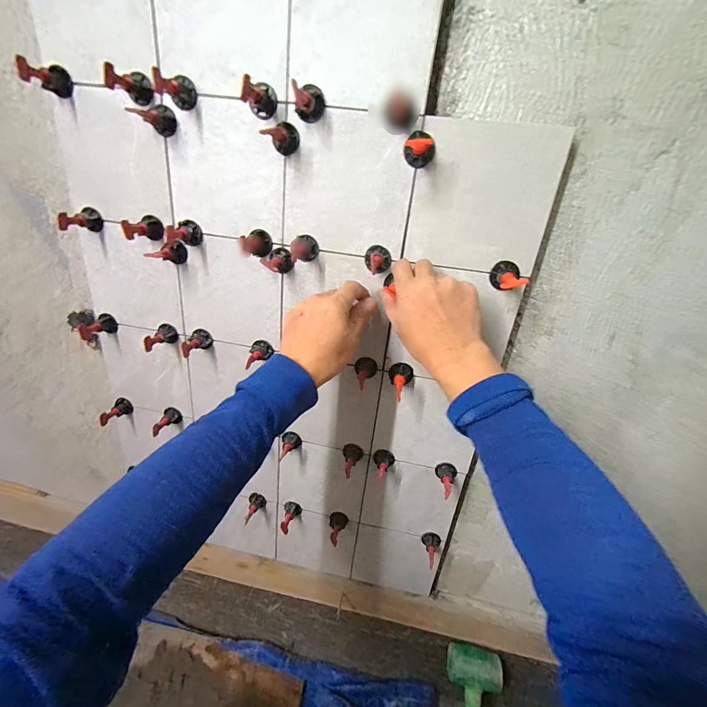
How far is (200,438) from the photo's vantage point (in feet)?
0.961

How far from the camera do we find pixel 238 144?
0.399 metres

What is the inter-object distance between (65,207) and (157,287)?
16.9 cm

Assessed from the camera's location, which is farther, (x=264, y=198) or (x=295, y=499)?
(x=295, y=499)

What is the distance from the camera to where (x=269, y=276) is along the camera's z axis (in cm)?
45.2

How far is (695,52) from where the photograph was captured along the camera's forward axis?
0.320 m

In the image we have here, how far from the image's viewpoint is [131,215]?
17.93 inches

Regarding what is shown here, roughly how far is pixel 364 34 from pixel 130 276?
420 mm

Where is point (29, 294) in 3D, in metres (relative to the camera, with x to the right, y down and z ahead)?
(-0.533, -0.097, 0.562)

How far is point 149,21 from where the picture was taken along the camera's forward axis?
36.7 centimetres

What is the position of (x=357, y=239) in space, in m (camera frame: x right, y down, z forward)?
(0.005, -0.138, 0.414)

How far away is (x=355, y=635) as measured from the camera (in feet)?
2.616

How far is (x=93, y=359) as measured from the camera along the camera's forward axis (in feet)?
1.930

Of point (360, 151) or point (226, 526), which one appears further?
point (226, 526)

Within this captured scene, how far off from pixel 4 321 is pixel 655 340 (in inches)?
38.90

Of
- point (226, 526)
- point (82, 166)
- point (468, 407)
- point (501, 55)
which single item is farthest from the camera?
point (226, 526)

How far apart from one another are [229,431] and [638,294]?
47.8 centimetres

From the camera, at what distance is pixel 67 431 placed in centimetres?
67.3

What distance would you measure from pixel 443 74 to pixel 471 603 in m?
0.829

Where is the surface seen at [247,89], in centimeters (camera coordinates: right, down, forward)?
(-10.4, -25.8, 33.5)

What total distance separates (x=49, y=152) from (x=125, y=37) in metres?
0.191

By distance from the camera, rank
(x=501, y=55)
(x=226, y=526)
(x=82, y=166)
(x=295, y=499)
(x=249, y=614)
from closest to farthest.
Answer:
(x=501, y=55) → (x=82, y=166) → (x=295, y=499) → (x=226, y=526) → (x=249, y=614)

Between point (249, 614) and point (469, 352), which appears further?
point (249, 614)
